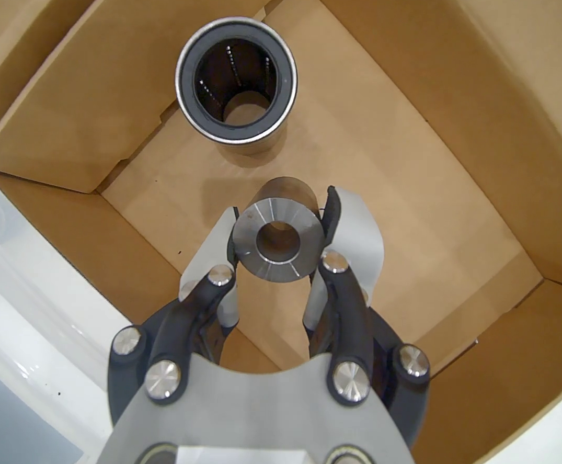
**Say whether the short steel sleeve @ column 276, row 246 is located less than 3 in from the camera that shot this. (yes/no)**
No

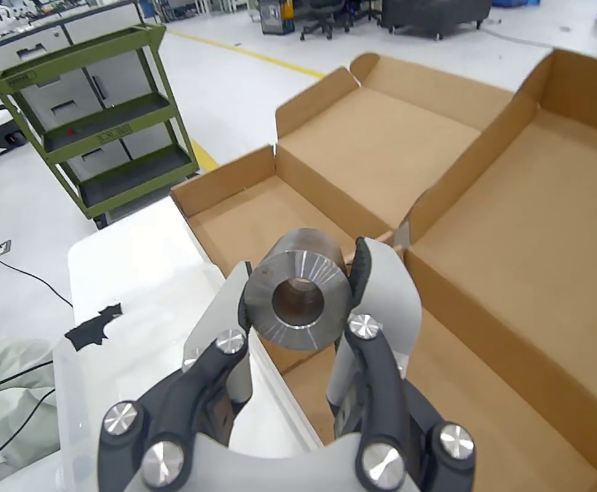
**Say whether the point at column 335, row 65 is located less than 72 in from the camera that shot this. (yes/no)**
No

